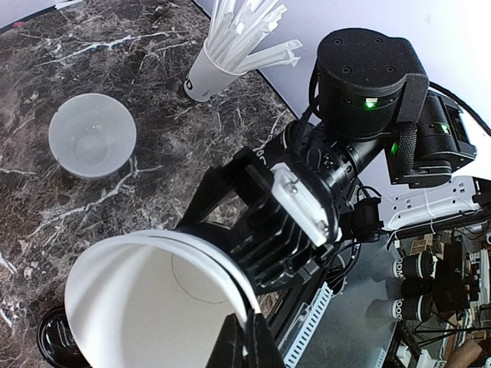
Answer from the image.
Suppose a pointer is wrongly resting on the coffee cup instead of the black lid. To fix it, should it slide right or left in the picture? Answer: Left
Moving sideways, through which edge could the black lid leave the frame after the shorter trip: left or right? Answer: Left
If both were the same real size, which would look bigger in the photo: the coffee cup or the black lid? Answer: The coffee cup
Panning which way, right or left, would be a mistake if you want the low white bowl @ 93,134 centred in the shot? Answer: Right
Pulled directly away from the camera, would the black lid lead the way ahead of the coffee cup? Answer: Yes
